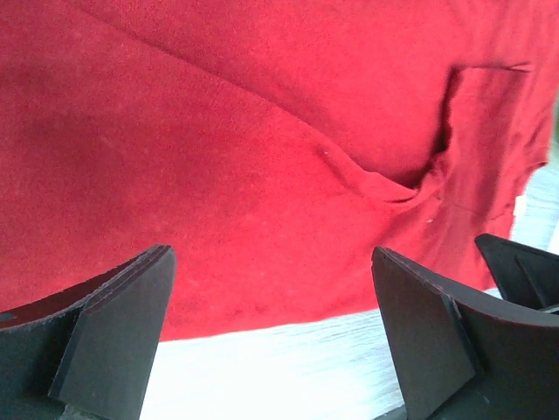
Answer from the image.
Checking the point at (192, 132) against the point at (282, 156), the one with less depth is the point at (192, 132).
Checking the point at (514, 162) against the point at (409, 218), the one with less depth is the point at (409, 218).
Checking the point at (215, 181) against the point at (261, 356), the one with less depth is the point at (215, 181).
